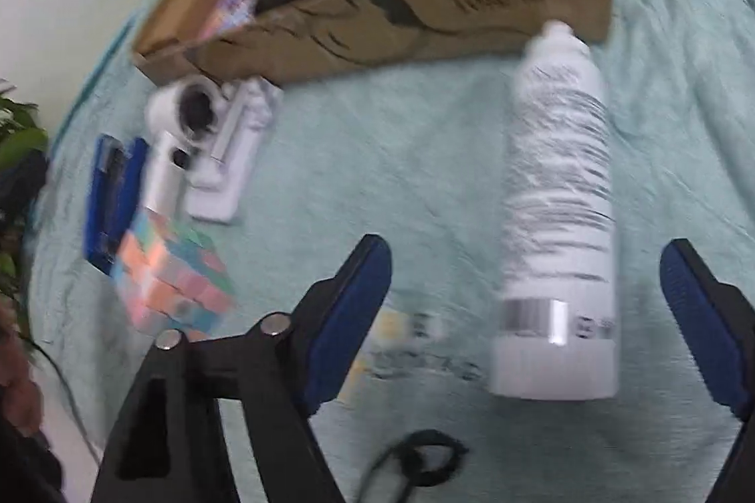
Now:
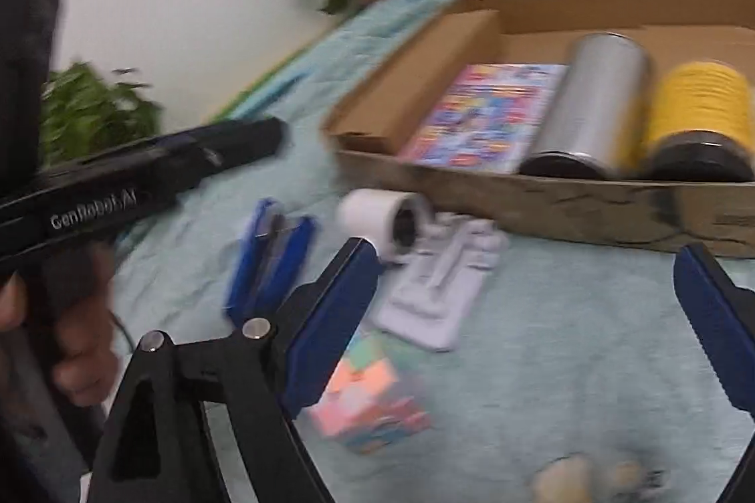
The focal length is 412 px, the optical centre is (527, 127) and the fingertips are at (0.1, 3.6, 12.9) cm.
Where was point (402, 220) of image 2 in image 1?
[196, 106]
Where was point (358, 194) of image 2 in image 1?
[156, 96]
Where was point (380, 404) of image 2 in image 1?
[164, 283]
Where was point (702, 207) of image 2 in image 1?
out of view
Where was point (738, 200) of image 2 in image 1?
out of view
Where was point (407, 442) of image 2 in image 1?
[217, 325]
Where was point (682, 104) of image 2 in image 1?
out of view
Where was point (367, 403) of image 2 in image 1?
[153, 284]
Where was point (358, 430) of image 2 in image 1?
[159, 318]
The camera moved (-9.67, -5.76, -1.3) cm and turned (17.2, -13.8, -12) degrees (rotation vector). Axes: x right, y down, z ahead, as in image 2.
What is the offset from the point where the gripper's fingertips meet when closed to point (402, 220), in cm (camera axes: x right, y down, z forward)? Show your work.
Match in image 1: (196, 106)
Lens distortion: too large to triangulate
Depth by eye ≈ 31.7 cm
Right of the camera ≈ -10.1 cm
Down from the camera ≈ 7.5 cm
Offset = (right, down, depth) − fingertips = (-10.1, 7.5, 31.7) − (0.1, 3.6, 12.9) = (-10.2, 3.9, 18.8) cm
If I closed now, would that point be between the fingertips? no
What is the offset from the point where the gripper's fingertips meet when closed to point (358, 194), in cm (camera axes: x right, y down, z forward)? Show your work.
Match in image 1: (156, 96)
Lens distortion: too large to triangulate
Depth by eye ≈ 32.5 cm
Right of the camera ≈ -14.3 cm
Down from the camera ≈ 5.7 cm
Offset = (right, down, depth) − fingertips = (-14.3, 5.7, 32.5) − (0.1, 3.6, 12.9) = (-14.4, 2.1, 19.6) cm
If I closed now, would that point be between the fingertips? no
